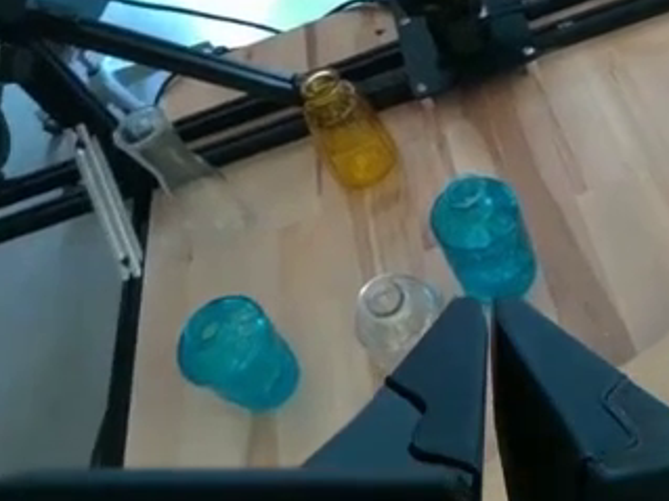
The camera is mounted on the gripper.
**Question:** If the yellow vase @ (349, 133) slid steadily leftward across the picture while the small blue vase @ (235, 357) stayed put, would their side-to-side gap shrink at first?
**Answer:** yes

**Question:** Suppose the yellow vase @ (349, 133) slid a tiny bit right within the picture. Would its on-screen distance from the small blue vase @ (235, 357) grow?
**Answer:** yes

